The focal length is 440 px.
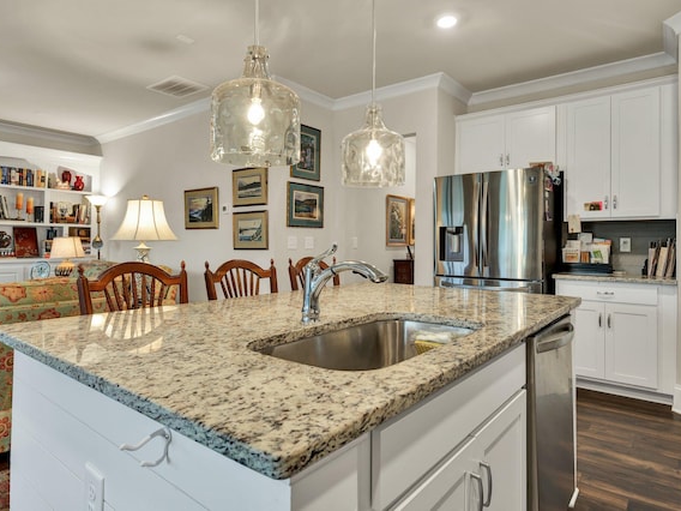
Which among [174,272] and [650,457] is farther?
[174,272]

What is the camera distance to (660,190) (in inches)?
129

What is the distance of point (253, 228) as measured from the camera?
4.11m

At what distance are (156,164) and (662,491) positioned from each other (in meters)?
5.21

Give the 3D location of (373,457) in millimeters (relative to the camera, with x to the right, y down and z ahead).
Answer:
(53, 325, 714)

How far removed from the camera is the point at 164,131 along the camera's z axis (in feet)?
16.3

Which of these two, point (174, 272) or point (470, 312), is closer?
point (470, 312)

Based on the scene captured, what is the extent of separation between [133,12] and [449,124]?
2681 mm

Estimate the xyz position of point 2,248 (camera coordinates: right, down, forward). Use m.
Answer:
(-4.17, -0.08, 5.34)

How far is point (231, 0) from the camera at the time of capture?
2610mm

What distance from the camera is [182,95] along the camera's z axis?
4.28 metres

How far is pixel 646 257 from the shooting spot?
3.61m

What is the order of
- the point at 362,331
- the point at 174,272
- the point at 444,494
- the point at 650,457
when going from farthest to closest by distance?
the point at 174,272, the point at 650,457, the point at 362,331, the point at 444,494

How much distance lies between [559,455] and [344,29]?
8.93ft

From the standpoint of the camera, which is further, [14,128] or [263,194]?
[14,128]

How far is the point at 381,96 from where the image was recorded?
4192mm

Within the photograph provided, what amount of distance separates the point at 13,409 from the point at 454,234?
3209mm

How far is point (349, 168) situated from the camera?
2.23 m

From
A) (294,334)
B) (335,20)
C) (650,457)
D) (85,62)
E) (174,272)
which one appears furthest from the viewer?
(174,272)

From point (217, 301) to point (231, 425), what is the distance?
1.28m

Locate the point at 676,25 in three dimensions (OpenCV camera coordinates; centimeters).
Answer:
(217, -148, 291)

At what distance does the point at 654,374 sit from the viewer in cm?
313

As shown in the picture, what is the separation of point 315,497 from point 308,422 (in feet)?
0.31
